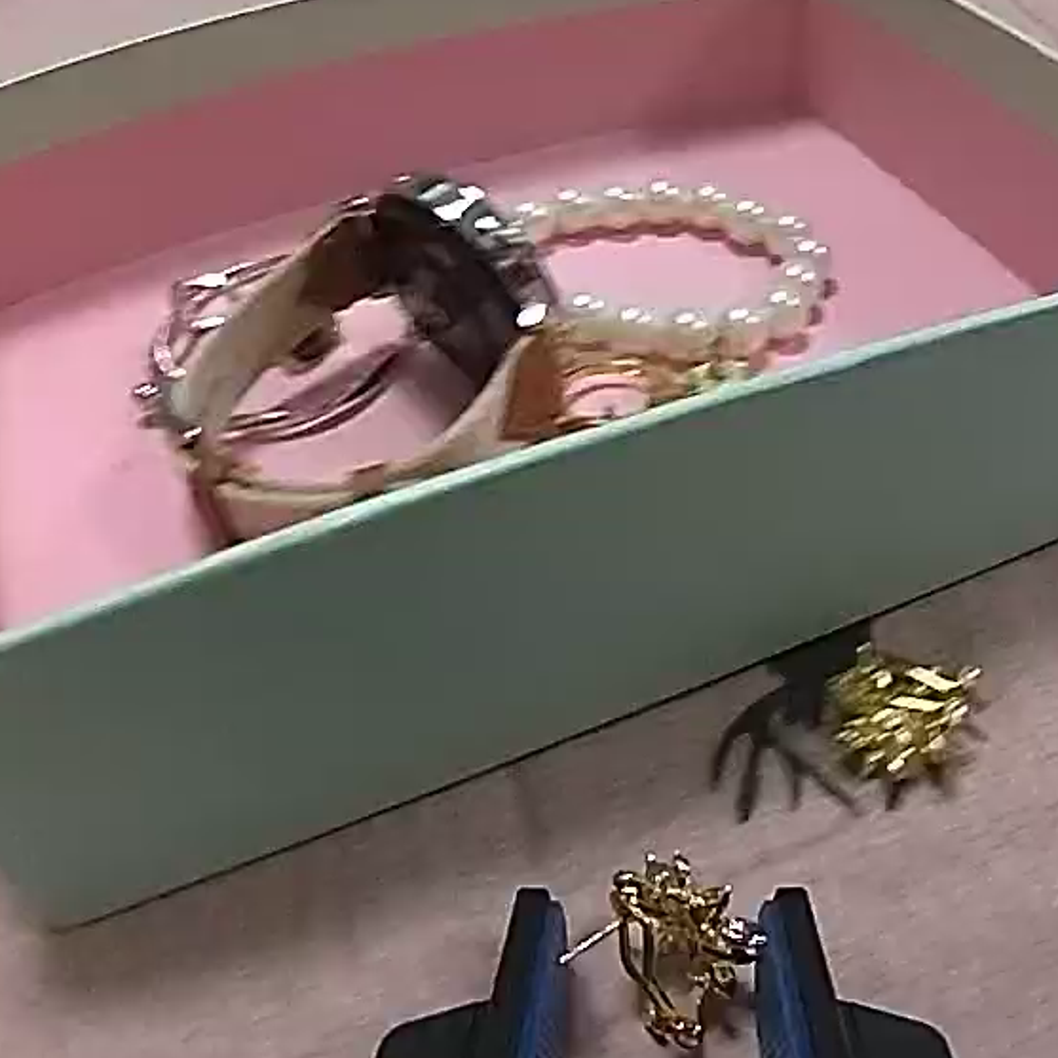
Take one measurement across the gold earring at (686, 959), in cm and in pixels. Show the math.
Real size: about 1.8 cm
Endpoints: (608, 899), (736, 998)
Apparent size = sqrt((736 - 608)^2 + (998 - 899)^2) = 162 px
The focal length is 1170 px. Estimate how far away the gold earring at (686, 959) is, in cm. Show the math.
Distance from the camera = focal length * real size / apparent size = 1170 * 1.8 / 162 = 13.0 cm
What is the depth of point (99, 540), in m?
0.17
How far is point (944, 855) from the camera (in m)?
0.14
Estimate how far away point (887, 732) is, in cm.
14.5
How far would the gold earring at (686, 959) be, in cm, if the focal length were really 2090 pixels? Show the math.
Distance from the camera = focal length * real size / apparent size = 2090 * 1.8 / 162 = 23.2 cm
